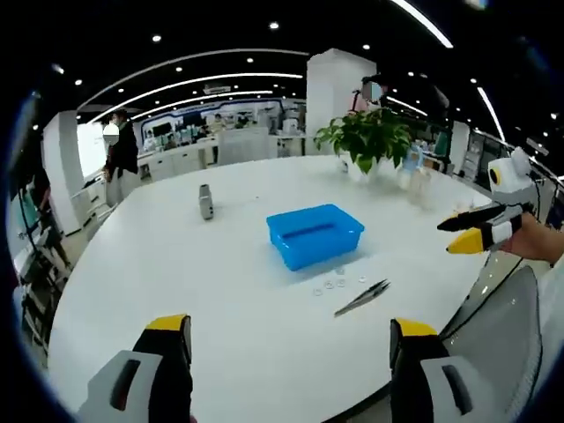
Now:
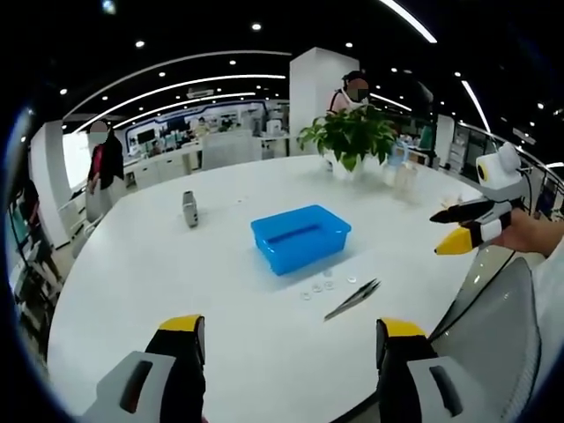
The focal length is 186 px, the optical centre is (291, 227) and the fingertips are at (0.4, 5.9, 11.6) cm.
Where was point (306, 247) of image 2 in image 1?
[320, 244]
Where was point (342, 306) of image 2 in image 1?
[353, 304]
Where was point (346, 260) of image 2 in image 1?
[359, 259]
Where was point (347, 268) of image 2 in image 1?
[359, 267]
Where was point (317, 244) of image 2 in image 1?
[331, 242]
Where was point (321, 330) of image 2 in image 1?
[331, 327]
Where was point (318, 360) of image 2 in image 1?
[327, 355]
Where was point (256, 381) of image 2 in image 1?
[264, 372]
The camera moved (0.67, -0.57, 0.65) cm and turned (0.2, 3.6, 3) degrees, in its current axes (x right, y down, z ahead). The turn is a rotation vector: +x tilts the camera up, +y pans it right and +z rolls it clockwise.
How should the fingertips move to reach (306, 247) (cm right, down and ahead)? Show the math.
Same point in image 1: (320, 244)
Lens distortion: small
With the camera's turn undone = (320, 244) rotated by (-0.2, -3.6, -3) degrees = (309, 243)
Shift in y = 243 - 247 = -4 px, too small to triangulate
Depth by eye ~ 31.9 cm
Right of the camera = (x - centre x) * depth / focal length = (306 - 291) * 31.9 / 186 = 2.6 cm
Down from the camera = (y - centre y) * depth / focal length = (247 - 227) * 31.9 / 186 = 3.4 cm
Offset = (right, down, depth) - fingertips = (2.6, 3.4, 31.9) - (0.4, 5.9, 11.6) = (2.2, -2.5, 20.3) cm
Would closing now pinch that exact spot? no
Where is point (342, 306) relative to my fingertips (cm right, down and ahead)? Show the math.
Same point in image 1: (353, 304)
Lens distortion: small
With the camera's turn undone = (353, 304) rotated by (-0.2, -3.6, -3) degrees = (344, 300)
Shift in y = 300 - 306 = -6 px, too small to triangulate
Depth by eye ~ 26.3 cm
Right of the camera ~ 7.9 cm
Down from the camera ~ 12.3 cm
Offset = (right, down, depth) - fingertips = (7.9, 12.3, 26.3) - (0.4, 5.9, 11.6) = (7.5, 6.4, 14.7) cm
Would closing now pinch that exact spot? no
